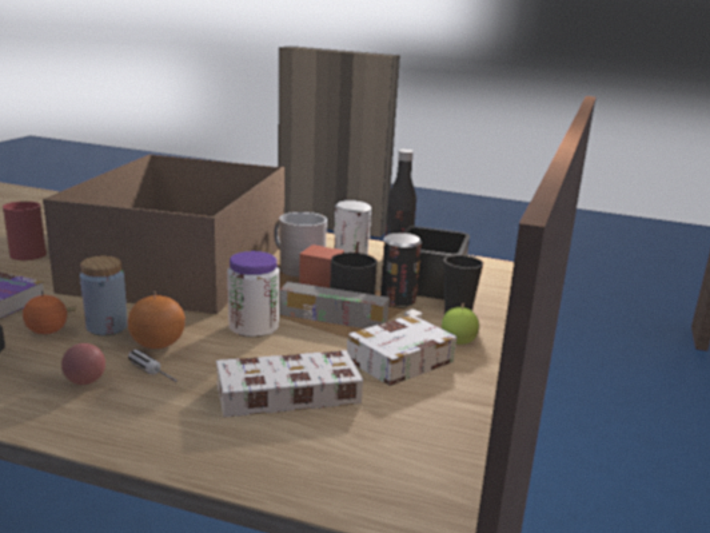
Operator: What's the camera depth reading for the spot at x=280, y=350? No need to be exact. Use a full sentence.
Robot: The camera is separated from the spot at x=280, y=350 by 1.1 metres.
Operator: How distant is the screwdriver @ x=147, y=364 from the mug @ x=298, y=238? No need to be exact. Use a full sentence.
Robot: The vector from the mug @ x=298, y=238 to the screwdriver @ x=147, y=364 has a length of 0.5 metres.
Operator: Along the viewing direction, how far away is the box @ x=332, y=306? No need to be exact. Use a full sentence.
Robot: The distance between the lens and the box @ x=332, y=306 is 1.2 metres.
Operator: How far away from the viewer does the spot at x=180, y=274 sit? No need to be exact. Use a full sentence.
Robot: The spot at x=180, y=274 appears at a camera distance of 1.2 metres.
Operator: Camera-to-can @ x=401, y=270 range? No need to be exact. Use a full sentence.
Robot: The can @ x=401, y=270 is at a depth of 1.3 metres.
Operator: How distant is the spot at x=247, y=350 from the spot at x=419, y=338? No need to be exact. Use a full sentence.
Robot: As the crow flies, the spot at x=419, y=338 to the spot at x=247, y=350 is 0.3 metres.
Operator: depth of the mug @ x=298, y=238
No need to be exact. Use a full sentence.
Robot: The depth at the mug @ x=298, y=238 is 1.4 metres.
